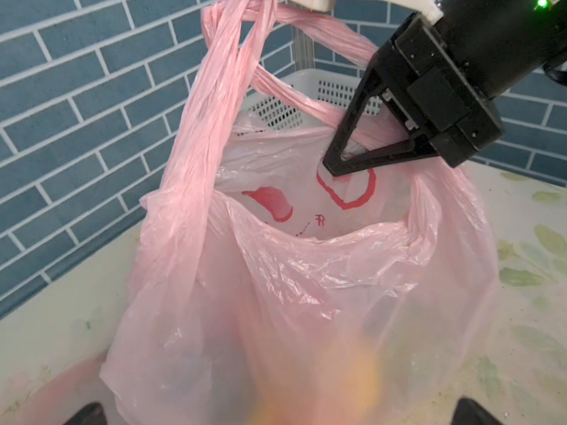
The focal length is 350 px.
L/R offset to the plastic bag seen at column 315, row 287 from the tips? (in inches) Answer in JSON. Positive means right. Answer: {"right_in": 0.8}
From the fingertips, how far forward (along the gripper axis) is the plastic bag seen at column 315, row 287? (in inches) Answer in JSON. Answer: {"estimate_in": 3.5}
